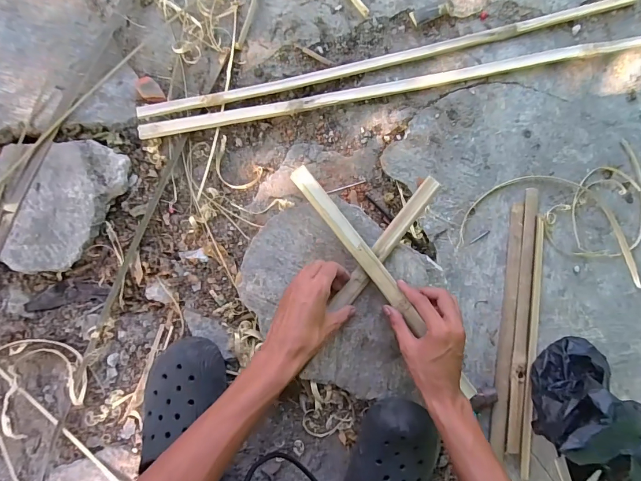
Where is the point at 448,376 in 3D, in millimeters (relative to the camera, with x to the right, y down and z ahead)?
(163, 172, 449)

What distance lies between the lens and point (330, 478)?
576mm

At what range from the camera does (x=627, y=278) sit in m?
0.564

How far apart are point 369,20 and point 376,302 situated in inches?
19.87

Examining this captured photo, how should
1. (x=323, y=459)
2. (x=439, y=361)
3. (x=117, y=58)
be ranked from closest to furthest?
(x=439, y=361) < (x=323, y=459) < (x=117, y=58)

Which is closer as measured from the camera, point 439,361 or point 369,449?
point 439,361

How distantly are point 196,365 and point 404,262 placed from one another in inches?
12.89

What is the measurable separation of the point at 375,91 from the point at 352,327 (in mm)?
399

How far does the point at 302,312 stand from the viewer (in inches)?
17.02

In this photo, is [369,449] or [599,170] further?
[599,170]

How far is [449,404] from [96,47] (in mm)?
781

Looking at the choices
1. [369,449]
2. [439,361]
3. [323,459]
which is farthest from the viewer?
[323,459]

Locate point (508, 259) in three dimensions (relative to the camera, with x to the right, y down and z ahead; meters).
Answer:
(0.309, 0.032, 0.574)

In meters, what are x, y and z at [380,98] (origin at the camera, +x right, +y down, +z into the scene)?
(0.106, -0.247, 0.628)

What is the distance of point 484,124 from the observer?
0.614m

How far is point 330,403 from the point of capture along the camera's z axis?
1.888 ft

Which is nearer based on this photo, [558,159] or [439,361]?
[439,361]

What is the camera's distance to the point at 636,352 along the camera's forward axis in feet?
1.831

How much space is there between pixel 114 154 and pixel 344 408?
0.542 m

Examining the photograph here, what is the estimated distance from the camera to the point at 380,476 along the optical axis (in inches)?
19.35

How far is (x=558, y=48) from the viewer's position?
0.635 m

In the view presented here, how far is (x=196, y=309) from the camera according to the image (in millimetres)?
588

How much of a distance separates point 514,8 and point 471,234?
436 mm
